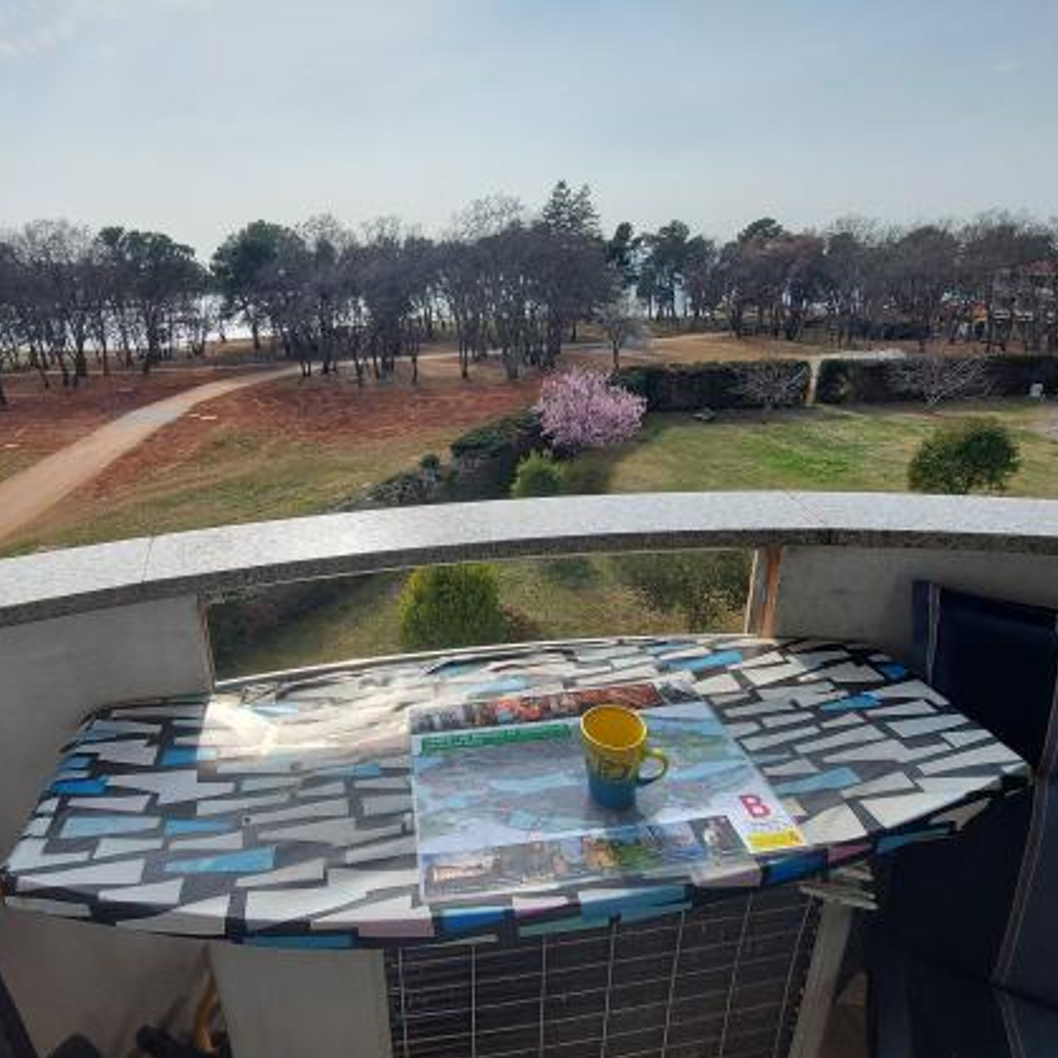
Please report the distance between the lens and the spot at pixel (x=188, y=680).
1099 mm
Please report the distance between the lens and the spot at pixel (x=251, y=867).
852 mm
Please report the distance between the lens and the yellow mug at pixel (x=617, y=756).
892 mm
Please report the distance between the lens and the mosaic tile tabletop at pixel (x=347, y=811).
922 mm
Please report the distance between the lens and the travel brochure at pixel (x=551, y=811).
903 mm
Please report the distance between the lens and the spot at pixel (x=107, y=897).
806 mm
